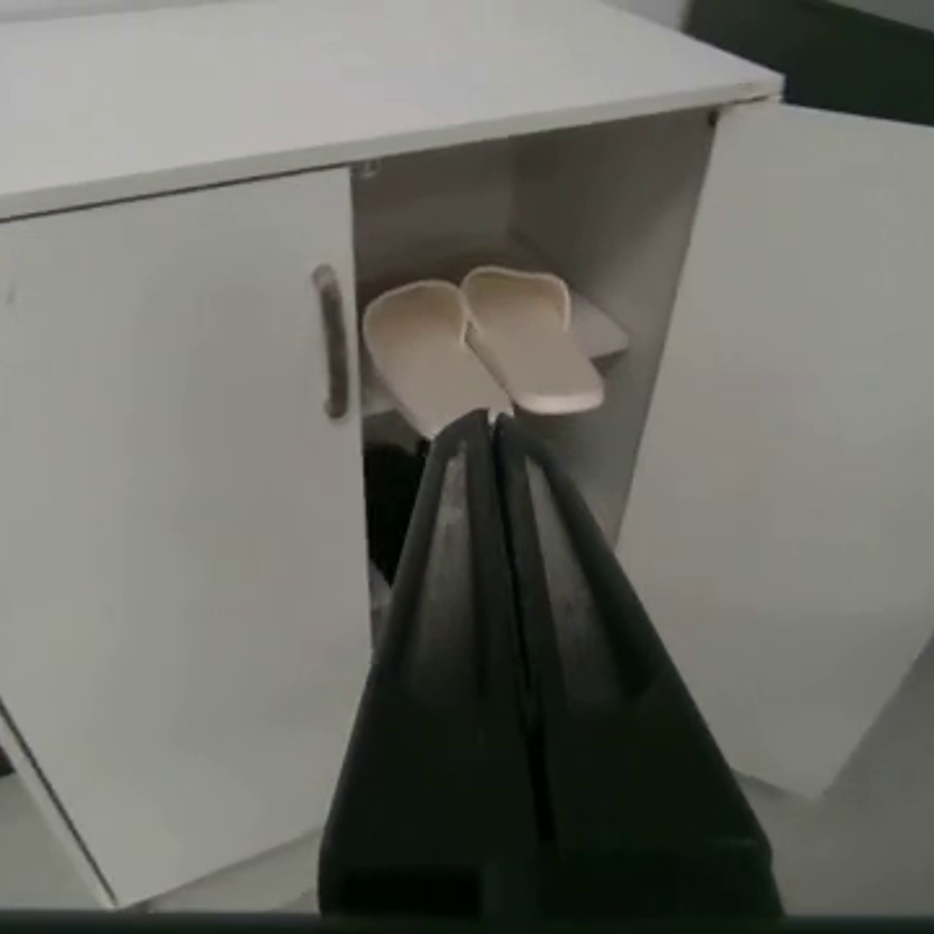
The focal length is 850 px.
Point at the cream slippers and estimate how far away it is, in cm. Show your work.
Position in the image: (499, 343)
Endpoints: (373, 366), (571, 333)
Apparent size = √((571 - 373)² + (366 - 333)²) = 201 px
Physical size ≈ 16.3 cm
Depth = focal length · physical size / apparent size = 850 · 16.3 / 201 = 68.9 cm
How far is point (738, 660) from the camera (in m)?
0.816
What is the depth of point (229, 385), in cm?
48.7
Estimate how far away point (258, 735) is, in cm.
71.9
